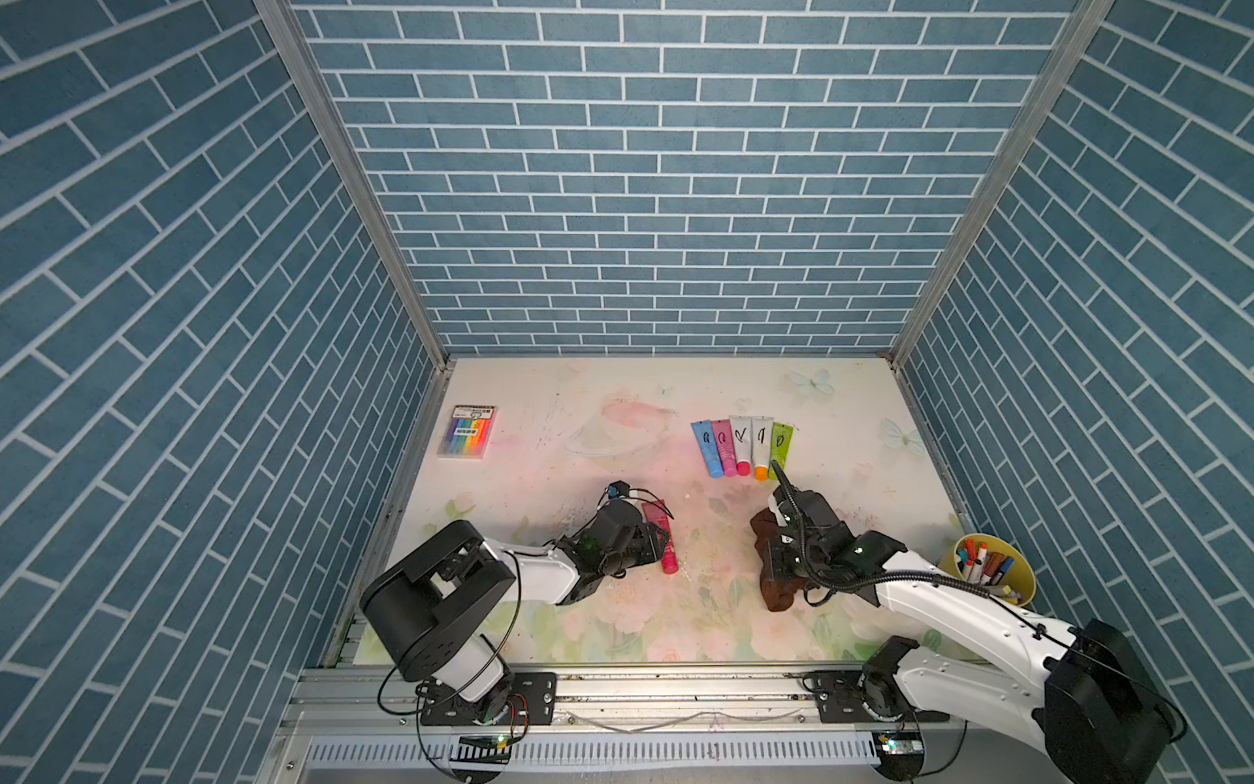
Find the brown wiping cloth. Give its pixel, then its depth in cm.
(778, 595), 82.5 cm
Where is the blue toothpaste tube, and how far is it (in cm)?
(705, 431), 107.1 cm
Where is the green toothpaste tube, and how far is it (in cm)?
(782, 434), 107.4 cm
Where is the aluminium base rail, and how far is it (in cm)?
(350, 725), 92.9 cm
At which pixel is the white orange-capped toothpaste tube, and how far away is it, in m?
(762, 427), 1.072 m
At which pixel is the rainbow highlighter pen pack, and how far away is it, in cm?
(467, 434), 105.7 cm
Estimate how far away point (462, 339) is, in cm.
122.4
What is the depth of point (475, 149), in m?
0.873
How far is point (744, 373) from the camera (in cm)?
121.2
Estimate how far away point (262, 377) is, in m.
0.694
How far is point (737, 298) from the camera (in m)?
1.131
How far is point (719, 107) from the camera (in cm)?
81.5
